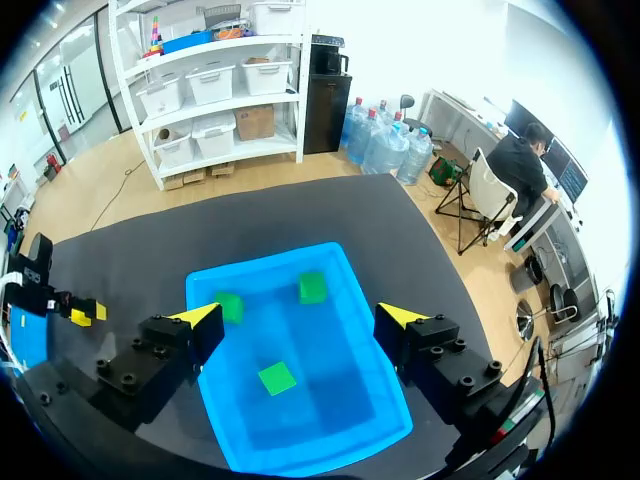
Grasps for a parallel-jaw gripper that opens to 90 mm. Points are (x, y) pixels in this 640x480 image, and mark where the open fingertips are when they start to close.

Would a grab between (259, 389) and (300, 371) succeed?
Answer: Yes

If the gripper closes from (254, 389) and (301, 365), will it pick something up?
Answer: Yes

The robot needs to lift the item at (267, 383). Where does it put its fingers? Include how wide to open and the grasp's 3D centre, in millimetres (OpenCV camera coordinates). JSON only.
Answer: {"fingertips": [[257, 387], [298, 367]], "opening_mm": 53, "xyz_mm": [-33, 163, 196]}

